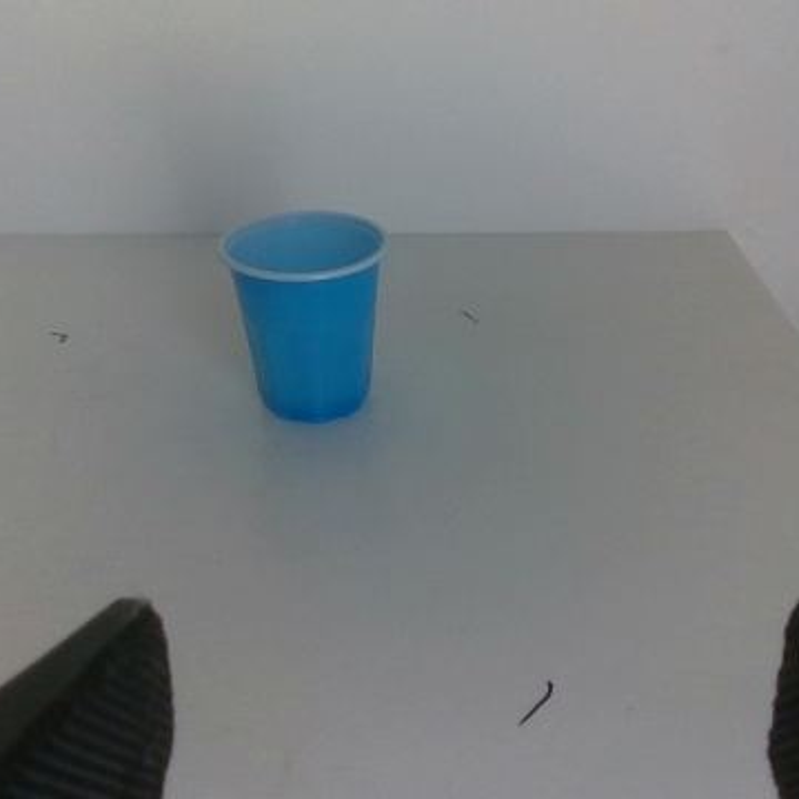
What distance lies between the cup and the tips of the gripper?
around 32.7 centimeters
